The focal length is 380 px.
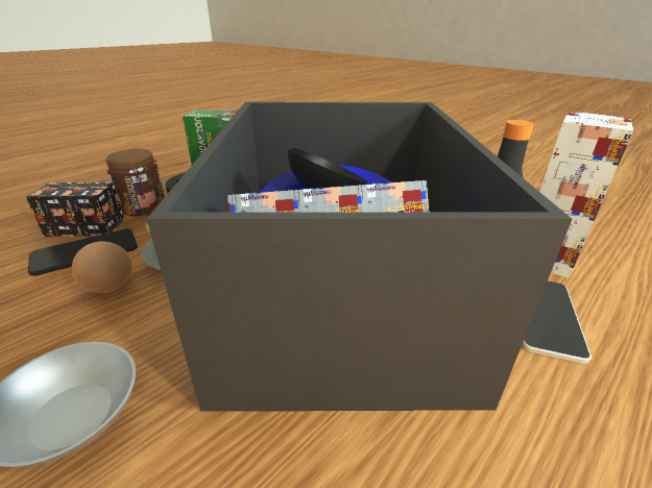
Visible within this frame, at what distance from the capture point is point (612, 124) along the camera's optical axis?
18.70 inches

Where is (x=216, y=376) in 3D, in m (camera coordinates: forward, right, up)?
(0.351, -0.103, -0.125)

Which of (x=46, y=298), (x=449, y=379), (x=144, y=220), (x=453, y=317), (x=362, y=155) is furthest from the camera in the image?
(x=144, y=220)

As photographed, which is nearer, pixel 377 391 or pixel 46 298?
pixel 377 391

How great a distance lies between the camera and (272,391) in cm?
36.3

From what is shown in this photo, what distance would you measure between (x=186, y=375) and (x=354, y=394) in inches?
7.45

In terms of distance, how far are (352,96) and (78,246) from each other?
1.46m

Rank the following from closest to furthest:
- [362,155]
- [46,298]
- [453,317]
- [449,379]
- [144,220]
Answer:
1. [453,317]
2. [449,379]
3. [46,298]
4. [362,155]
5. [144,220]

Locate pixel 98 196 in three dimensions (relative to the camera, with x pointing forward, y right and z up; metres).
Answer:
(0.639, -0.387, 0.081)

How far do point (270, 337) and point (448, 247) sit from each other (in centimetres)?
16.5

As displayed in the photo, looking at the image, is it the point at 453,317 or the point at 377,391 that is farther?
the point at 377,391

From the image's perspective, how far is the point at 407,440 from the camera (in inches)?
13.93

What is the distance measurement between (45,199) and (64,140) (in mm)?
680

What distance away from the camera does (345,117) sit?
0.61 meters

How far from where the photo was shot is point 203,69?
258.8 centimetres

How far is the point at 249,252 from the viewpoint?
0.28 metres

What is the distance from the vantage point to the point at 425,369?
13.70 inches

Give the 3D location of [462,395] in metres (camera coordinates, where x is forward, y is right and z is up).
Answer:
(0.369, 0.135, -0.149)

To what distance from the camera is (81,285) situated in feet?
1.65

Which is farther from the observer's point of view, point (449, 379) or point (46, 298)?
point (46, 298)

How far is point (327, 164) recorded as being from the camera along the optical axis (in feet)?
1.64

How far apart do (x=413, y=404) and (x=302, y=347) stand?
13.6cm

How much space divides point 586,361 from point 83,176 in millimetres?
1052
